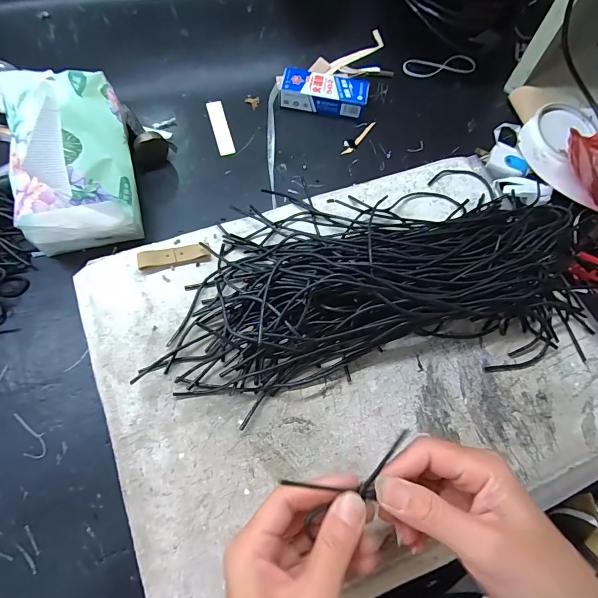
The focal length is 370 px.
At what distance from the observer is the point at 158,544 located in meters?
0.239

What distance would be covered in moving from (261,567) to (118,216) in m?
0.282

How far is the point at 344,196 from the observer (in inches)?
14.48

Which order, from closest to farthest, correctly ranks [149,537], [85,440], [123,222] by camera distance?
[149,537] < [85,440] < [123,222]

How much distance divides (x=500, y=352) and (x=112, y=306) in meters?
0.328

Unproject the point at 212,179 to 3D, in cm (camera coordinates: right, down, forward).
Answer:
(-9.5, -13.2, 40.7)

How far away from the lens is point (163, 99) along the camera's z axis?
44.5 centimetres

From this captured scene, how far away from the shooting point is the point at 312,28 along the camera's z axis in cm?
48.1

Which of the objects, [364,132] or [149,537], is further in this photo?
[364,132]

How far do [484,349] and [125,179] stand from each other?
34.5cm

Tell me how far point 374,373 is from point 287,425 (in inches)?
3.15

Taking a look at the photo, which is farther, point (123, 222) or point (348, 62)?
point (348, 62)

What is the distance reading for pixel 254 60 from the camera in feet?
1.531

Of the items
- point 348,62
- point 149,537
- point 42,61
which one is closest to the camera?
point 149,537

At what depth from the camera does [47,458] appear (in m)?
0.280

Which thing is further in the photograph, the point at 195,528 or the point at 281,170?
the point at 281,170

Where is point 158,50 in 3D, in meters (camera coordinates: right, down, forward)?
(-0.167, -0.295, 0.439)

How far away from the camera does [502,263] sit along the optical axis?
0.308 m

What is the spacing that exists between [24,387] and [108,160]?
0.657ft

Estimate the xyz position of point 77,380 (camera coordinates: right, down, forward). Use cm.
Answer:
(-18.5, 6.8, 30.7)

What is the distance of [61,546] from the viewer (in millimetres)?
256

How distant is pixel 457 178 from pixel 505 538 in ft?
1.077

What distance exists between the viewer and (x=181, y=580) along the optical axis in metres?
0.232
